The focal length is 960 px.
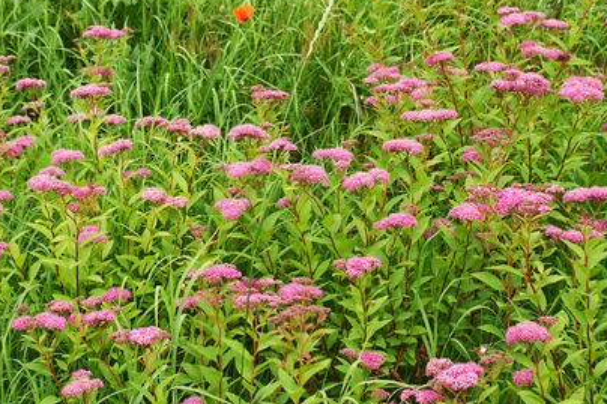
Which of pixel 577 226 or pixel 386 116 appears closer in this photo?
pixel 577 226

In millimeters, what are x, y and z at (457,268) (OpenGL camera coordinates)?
(483, -208, -3024)

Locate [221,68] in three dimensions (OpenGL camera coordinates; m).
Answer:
(-0.37, 0.60, -4.30)

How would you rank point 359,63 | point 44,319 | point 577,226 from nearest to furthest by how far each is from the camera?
point 44,319 → point 577,226 → point 359,63

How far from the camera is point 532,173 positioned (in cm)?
339

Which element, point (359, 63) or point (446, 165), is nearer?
point (446, 165)

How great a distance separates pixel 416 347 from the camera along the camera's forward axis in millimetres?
3008

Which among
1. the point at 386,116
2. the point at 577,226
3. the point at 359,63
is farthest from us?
the point at 359,63

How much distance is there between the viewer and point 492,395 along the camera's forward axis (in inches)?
99.9

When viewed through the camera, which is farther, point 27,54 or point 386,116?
point 27,54

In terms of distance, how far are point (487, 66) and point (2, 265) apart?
5.88ft

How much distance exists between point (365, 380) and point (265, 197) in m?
0.82

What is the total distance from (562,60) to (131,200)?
5.64ft

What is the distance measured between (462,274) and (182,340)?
36.3 inches

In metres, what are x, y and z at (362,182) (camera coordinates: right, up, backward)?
(0.17, 0.06, -2.80)

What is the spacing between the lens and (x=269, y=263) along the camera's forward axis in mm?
3074

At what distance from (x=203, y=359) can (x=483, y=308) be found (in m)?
0.92

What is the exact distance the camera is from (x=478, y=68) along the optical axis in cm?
336

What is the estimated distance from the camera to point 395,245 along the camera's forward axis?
9.72 feet

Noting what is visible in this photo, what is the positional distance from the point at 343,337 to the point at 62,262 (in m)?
0.84

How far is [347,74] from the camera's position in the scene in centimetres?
448

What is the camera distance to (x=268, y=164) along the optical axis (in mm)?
2964

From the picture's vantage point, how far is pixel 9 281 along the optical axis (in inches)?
127
